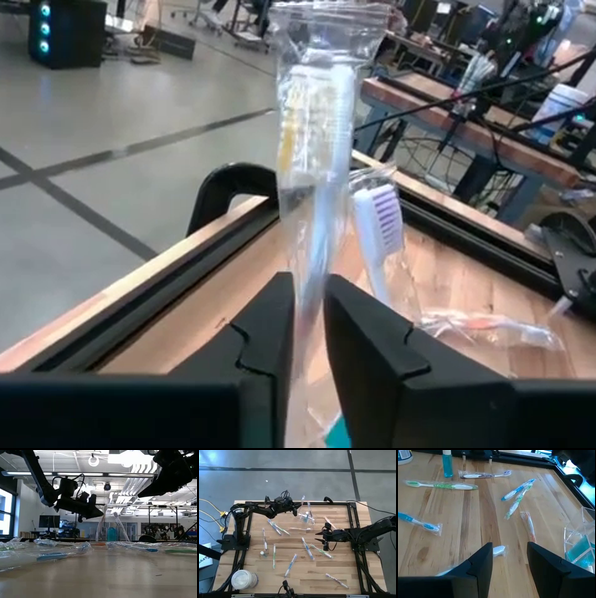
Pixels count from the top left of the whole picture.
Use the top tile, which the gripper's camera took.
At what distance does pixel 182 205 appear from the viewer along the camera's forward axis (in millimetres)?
1942

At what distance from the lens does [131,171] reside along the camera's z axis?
2030 millimetres

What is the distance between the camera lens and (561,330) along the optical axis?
441 millimetres

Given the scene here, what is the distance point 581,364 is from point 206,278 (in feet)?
1.20

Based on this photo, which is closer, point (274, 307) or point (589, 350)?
point (274, 307)

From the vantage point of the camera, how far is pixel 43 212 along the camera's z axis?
5.076 ft

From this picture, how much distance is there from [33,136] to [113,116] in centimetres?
60.6

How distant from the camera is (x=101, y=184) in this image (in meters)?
1.84

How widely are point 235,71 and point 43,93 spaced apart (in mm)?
2292

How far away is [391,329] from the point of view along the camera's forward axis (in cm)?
7.4

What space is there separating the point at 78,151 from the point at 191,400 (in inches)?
91.89

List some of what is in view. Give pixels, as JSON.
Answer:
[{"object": "clear wrapper", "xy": [309, 149]}]

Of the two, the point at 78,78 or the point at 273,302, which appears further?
the point at 78,78

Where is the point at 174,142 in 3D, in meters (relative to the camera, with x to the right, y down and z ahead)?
(-0.788, -0.516, 2.512)

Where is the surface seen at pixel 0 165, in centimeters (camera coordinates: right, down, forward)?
(-133.7, -26.6, 171.1)

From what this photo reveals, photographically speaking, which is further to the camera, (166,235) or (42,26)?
(42,26)

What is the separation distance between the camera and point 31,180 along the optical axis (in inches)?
66.48

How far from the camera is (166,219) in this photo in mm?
1796
